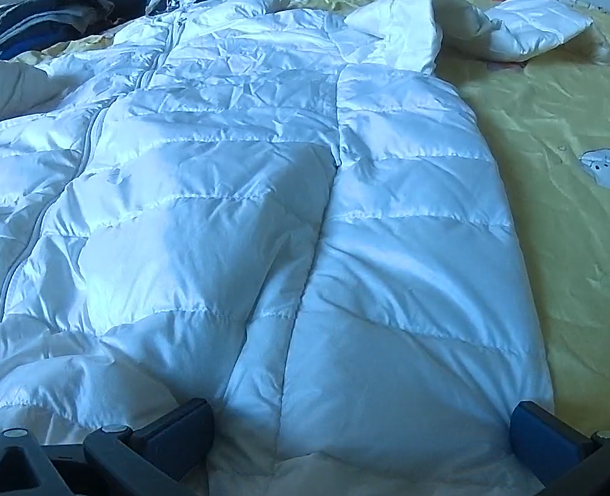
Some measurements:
- Estimate the camera's range to the spot at pixel (x=599, y=223).
A: 280 mm
B: 194 mm
- B
- How far back from the lens is the spot at pixel (x=551, y=407)?
A: 124 mm
B: 58 mm
- A
- How far is the spot at pixel (x=228, y=365) from me, looking through this camera?
A: 309 mm
B: 30 mm
C: 143 mm
D: 66 mm
- C
- Estimate how far from the lens the spot at pixel (x=452, y=210) is.
A: 184 mm
B: 99 mm
- A
- Please tell me the depth of the spot at pixel (x=113, y=381) as seen from the camera.
A: 128 mm
B: 73 mm
- A
- What depth would a depth sensor at the camera report for the spot at pixel (x=478, y=261)?
A: 163 mm
B: 534 mm
C: 295 mm
- A
- From the camera, how far is the spot at pixel (x=442, y=325)?
A: 55 mm
B: 146 mm
C: 89 mm
D: 237 mm
- B
